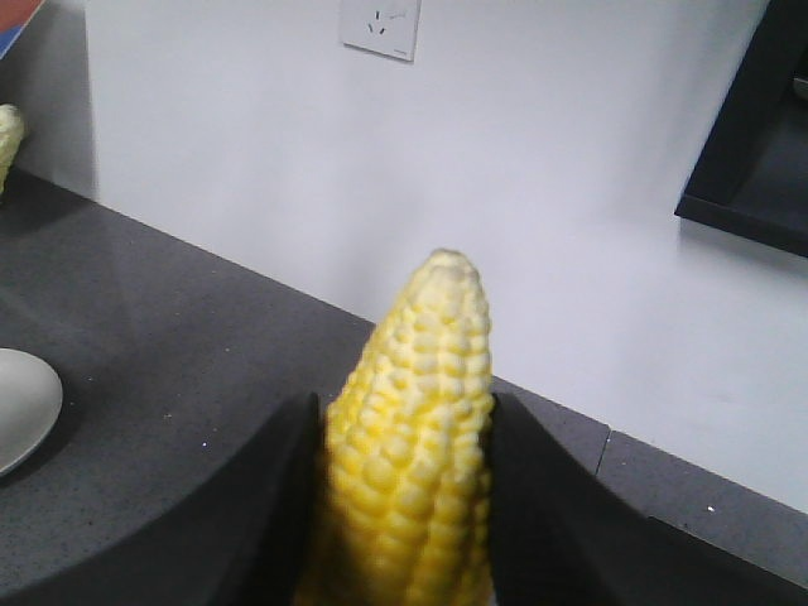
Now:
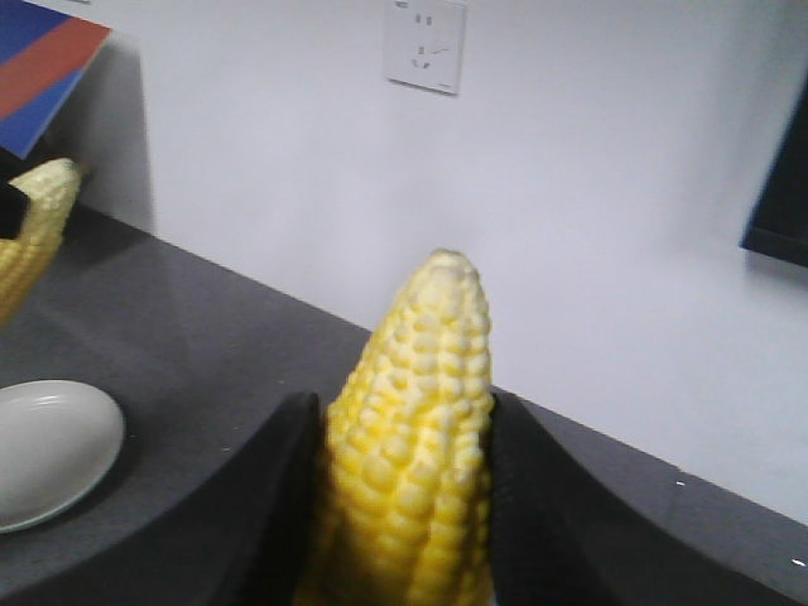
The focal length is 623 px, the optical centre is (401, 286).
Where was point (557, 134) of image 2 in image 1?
[505, 104]
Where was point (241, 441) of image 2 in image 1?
[185, 408]
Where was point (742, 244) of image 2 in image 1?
[678, 212]
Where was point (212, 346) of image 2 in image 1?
[157, 314]
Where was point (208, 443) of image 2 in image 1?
[151, 410]
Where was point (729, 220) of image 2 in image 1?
[666, 191]
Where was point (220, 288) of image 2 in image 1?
[165, 257]
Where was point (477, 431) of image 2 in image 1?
moved
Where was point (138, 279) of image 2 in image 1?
[78, 246]
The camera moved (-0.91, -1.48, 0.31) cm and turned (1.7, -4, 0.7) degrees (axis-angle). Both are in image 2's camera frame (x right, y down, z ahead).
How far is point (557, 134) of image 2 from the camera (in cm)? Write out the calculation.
In image 1: (505, 104)
Lens distortion: small
Corrected for the turn = (505, 104) rotated by (-1.7, 4, -0.7) degrees = (547, 120)
Disparity in y = 120 - 134 = -14 px
Pixels from centre = 120 - 286 = -166 px
Depth = (focal length × move down - pixels from centre × move ahead) / disparity = (623 × (-1.48) - (-166) × 0.31) / (-14) = (-922.04 - (-51.46)) / (-14) = -870.58 / (-14) = 62.2 cm
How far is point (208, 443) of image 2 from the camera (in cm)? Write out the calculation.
In image 1: (151, 410)
Lens distortion: small
Corrected for the turn = (151, 410) rotated by (-1.7, 4, -0.7) degrees = (200, 429)
Disparity in y = 429 - 443 = -14 px
Pixels from centre = 429 - 286 = 143 px
Depth = (focal length × move down - pixels from centre × move ahead) / disparity = (623 × (-1.48) - 143 × 0.31) / (-14) = (-922.04 - 44.33) / (-14) = -966.37 / (-14) = 69.0 cm
